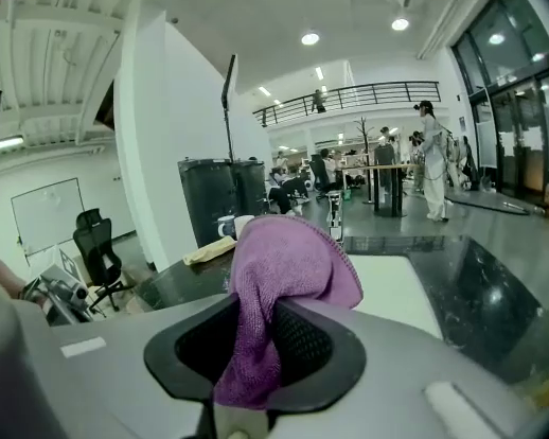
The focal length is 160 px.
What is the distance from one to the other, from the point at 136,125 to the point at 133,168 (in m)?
0.24

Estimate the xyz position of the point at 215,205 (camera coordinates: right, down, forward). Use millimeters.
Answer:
(-509, -125, 1339)

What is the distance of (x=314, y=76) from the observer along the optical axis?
4476mm

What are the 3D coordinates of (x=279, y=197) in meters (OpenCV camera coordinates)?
(0.088, -0.390, 2.891)

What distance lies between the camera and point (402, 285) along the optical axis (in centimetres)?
31.3

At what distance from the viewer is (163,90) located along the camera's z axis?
2.316 ft

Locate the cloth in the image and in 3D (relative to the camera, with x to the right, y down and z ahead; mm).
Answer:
(280, 273), at (4, 34, 101)

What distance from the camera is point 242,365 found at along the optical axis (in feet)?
0.30

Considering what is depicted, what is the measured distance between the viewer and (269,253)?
0.347 ft

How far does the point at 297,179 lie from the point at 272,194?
1.28 m

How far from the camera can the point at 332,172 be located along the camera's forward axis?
138.24 inches

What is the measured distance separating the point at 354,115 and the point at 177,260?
6.06 meters

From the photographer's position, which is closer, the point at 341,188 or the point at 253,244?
the point at 253,244

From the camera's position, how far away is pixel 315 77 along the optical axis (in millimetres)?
4499

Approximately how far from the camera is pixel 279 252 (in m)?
0.11

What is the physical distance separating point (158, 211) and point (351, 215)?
270.5cm

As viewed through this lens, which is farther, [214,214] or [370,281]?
[214,214]

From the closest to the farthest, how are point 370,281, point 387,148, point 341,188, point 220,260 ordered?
point 370,281, point 220,260, point 387,148, point 341,188
